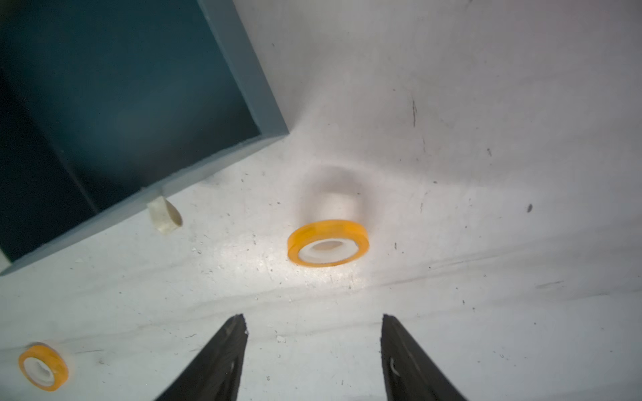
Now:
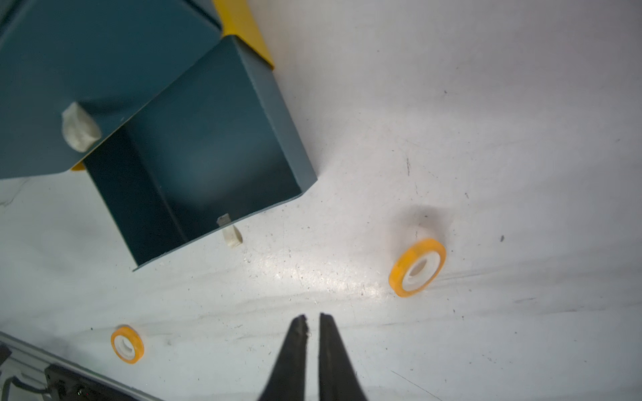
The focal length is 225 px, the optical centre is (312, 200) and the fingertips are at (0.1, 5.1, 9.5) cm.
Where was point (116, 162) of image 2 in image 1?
out of view
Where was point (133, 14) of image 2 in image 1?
out of view
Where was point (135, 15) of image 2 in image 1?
out of view
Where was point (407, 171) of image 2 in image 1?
[412, 119]
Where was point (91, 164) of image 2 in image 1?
out of view
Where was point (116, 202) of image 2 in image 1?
out of view
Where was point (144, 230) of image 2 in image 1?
[39, 214]
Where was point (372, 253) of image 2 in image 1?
[364, 234]
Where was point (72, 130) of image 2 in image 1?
out of view
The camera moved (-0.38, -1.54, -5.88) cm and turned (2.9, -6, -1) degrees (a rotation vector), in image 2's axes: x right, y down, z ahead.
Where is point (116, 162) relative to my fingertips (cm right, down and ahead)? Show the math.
Match in image 1: out of view, so can't triangulate
Estimated depth ≈ 23.3 cm
Right of the camera ≈ -20.4 cm
Down from the camera ≈ -3.7 cm
From the fingertips = (right, down, depth) − fingertips = (-20.4, -3.7, 23.3) − (0.1, 5.1, 9.5) = (-20.5, -8.8, 13.8) cm
Between the fingers? no
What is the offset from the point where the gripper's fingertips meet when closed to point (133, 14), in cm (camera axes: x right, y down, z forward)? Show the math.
Match in image 1: out of view, so can't triangulate
Estimated depth ≈ 10.1 cm
Right of the camera ≈ -8.1 cm
Down from the camera ≈ -7.8 cm
From the fingertips = (right, down, depth) − fingertips = (-8.1, -7.8, 10.1) − (0.1, 5.1, 9.5) = (-8.2, -12.9, 0.6) cm
Between the fingers? no
